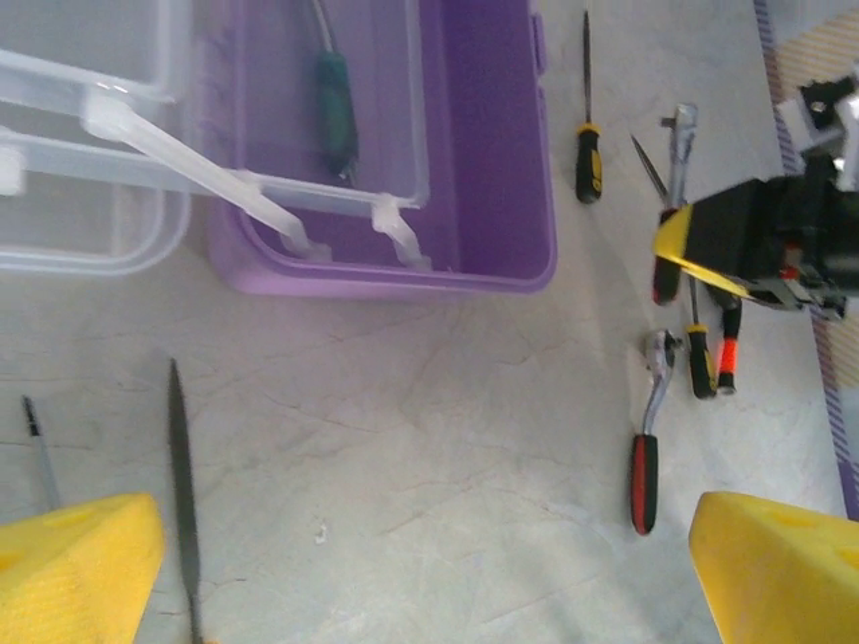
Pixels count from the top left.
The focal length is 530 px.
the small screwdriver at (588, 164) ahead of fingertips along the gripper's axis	320 millimeters
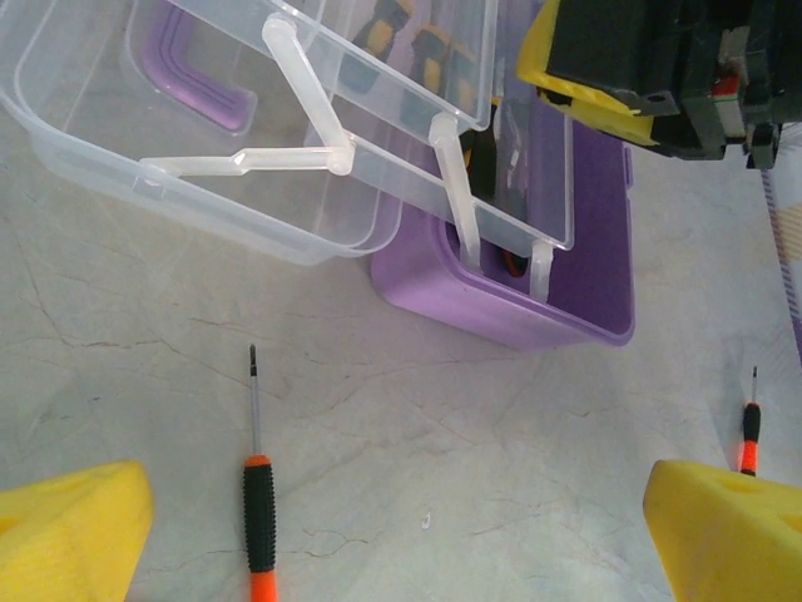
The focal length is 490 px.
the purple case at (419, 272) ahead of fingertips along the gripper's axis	156 millimeters
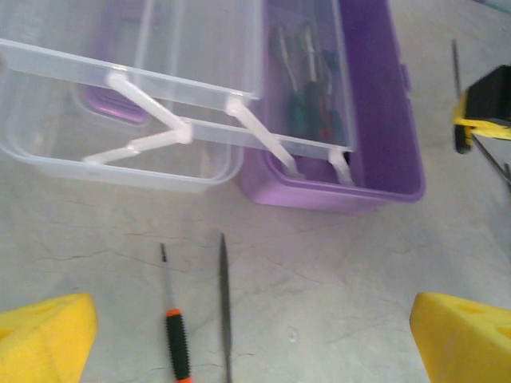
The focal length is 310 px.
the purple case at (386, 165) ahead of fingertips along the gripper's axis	216 millimeters
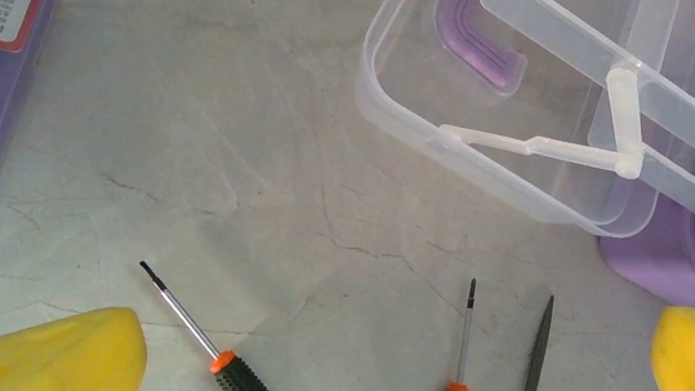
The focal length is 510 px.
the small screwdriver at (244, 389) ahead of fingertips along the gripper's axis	72 millimeters
